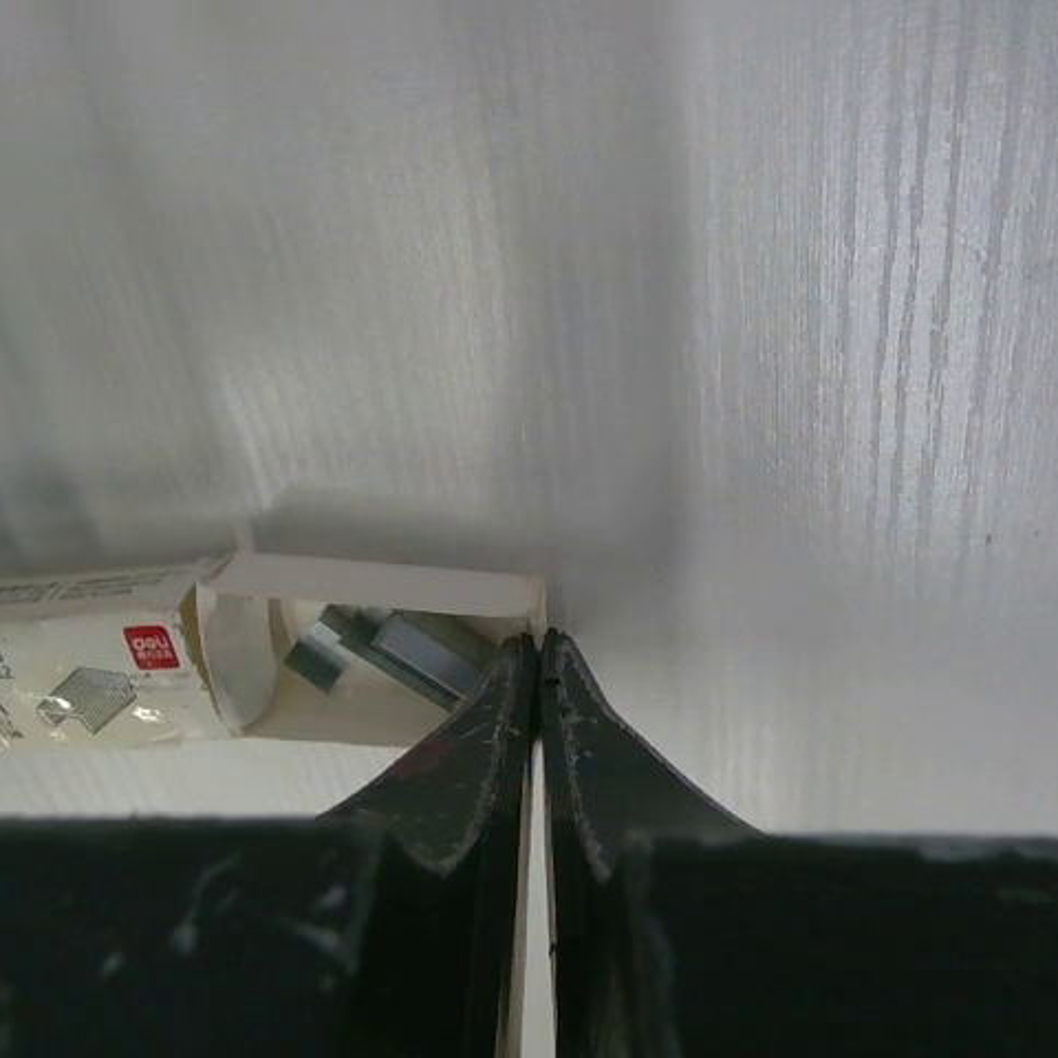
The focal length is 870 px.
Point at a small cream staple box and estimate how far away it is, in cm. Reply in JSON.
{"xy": [124, 660], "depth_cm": 14.2}
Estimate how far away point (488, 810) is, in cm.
7.7
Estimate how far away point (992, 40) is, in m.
0.104
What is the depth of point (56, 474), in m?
0.152
